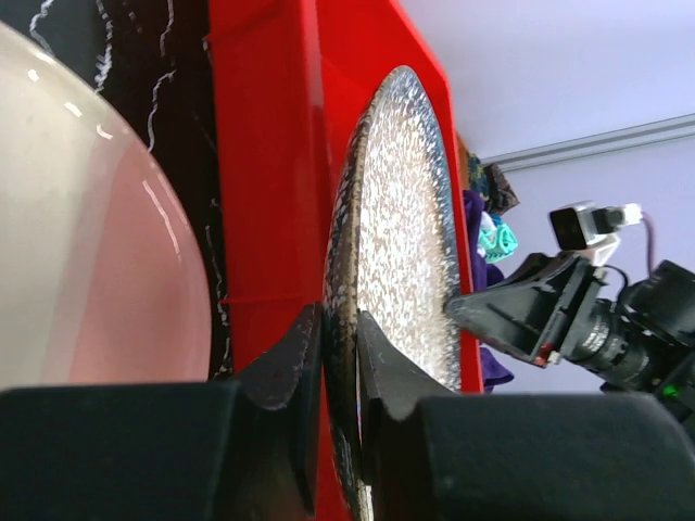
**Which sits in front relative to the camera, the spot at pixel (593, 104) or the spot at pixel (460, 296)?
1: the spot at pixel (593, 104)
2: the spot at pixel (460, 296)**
2

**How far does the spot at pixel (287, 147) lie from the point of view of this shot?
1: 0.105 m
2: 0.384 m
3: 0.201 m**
3

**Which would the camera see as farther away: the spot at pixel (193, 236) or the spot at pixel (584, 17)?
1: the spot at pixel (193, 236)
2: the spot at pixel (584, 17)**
2

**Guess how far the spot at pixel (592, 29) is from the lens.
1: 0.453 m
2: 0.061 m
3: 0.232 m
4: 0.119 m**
1

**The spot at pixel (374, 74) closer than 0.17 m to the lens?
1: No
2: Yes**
1

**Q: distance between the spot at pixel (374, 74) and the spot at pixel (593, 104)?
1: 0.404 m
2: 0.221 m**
1

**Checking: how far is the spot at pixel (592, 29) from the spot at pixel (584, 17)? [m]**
0.026 m.

